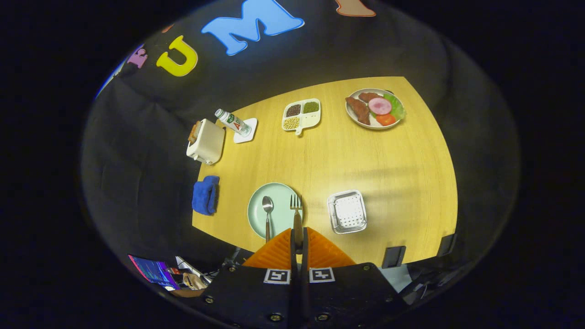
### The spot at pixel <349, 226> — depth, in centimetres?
~33.8 centimetres

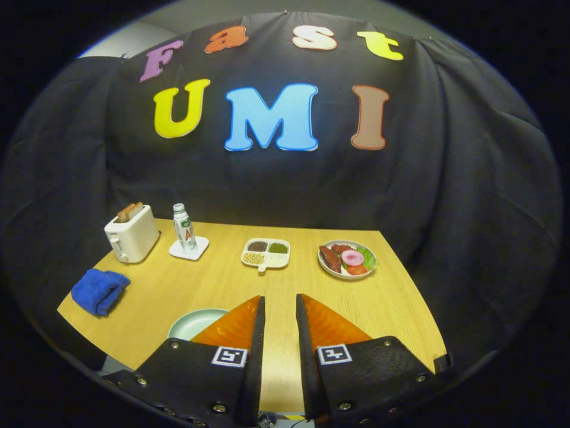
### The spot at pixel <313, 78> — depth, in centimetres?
~57.0 centimetres

